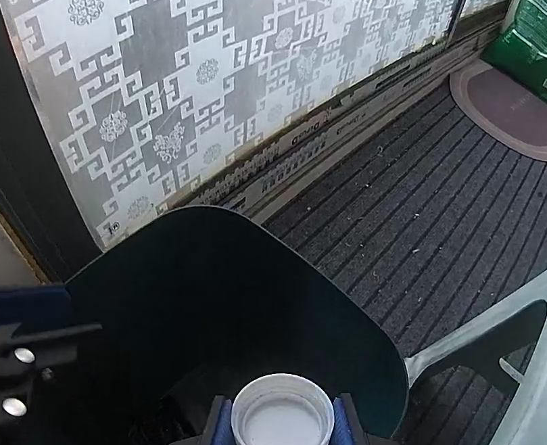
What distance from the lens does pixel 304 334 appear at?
33.2 centimetres

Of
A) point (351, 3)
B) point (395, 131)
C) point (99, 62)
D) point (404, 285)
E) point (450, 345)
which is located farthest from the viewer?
point (395, 131)

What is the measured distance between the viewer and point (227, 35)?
1.243 feet

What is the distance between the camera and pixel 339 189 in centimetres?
70.9

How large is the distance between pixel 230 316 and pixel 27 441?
0.31 meters

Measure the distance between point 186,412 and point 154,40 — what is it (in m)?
0.41

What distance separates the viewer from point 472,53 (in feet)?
3.42

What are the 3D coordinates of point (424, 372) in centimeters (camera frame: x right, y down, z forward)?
(14.5, 14.0, 36.0)

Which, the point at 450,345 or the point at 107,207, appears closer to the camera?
the point at 450,345

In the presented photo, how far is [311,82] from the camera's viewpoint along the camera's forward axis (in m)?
0.56

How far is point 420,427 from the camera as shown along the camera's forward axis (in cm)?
47.6

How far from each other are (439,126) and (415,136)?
3.35 inches

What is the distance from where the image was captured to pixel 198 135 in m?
0.45

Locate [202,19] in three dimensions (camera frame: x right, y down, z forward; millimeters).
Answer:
(-63, -187, 341)

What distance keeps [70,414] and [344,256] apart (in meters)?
0.45

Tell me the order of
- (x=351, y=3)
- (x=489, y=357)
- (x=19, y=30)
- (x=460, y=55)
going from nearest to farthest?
(x=19, y=30) → (x=489, y=357) → (x=351, y=3) → (x=460, y=55)

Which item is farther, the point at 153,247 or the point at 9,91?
the point at 153,247

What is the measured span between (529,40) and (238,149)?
1.00 m

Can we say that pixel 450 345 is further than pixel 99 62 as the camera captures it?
Yes

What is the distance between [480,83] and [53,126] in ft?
3.50

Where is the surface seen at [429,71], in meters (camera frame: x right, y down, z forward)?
(0.346, -0.357, 0.858)

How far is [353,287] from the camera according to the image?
59.6 cm

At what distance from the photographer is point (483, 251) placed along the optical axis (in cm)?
65.5
